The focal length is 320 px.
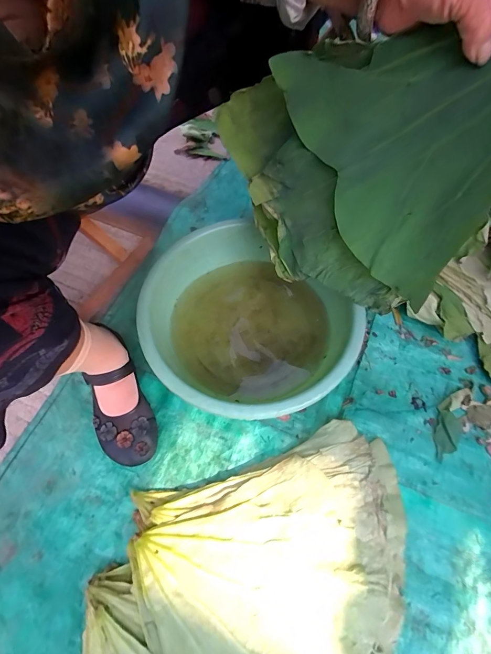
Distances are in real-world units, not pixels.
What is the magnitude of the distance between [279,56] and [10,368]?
38.1 centimetres

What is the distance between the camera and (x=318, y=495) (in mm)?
440

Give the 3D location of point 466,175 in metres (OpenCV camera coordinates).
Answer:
(0.208, -0.143, 0.303)

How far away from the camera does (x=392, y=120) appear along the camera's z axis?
31.7 centimetres

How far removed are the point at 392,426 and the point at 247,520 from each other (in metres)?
0.264

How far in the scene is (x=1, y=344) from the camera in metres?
0.208

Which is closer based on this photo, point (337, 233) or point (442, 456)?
point (337, 233)

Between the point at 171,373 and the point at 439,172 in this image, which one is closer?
the point at 439,172

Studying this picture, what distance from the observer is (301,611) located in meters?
0.382

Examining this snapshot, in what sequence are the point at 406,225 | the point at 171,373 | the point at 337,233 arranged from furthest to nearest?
1. the point at 171,373
2. the point at 337,233
3. the point at 406,225

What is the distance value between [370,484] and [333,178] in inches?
16.50

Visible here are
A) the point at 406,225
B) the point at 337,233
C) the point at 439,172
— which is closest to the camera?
the point at 439,172

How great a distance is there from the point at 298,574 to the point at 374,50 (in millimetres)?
571

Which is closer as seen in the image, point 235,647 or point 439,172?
point 439,172

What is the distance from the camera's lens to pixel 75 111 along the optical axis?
0.210 meters

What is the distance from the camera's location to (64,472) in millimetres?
485

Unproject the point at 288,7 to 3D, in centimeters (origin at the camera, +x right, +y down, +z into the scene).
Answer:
(4.1, -30.1, 30.2)

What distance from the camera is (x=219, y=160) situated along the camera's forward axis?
2.662 ft

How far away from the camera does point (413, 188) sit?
1.112 ft

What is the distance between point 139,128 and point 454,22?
0.258 metres

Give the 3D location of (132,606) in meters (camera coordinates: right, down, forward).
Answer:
(-0.136, 0.337, 0.387)

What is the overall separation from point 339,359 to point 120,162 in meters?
0.357

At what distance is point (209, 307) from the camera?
0.605 meters
